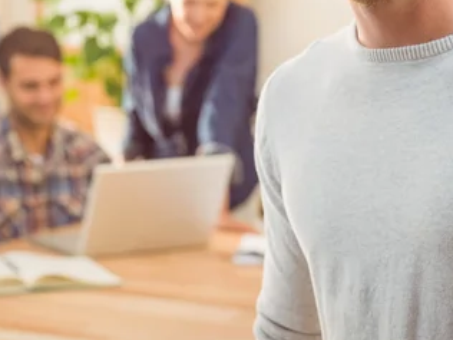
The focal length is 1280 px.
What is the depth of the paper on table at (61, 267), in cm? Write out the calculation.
Edges: (2, 254), (120, 282)
Actual span ≈ 27.0 cm
Span in pixels = √((120 − 2)² + (282 − 254)²) = 121 px
Distance = focal length × actual span ÷ span in pixels = 1280 × 27.0 ÷ 121 = 285.6 cm
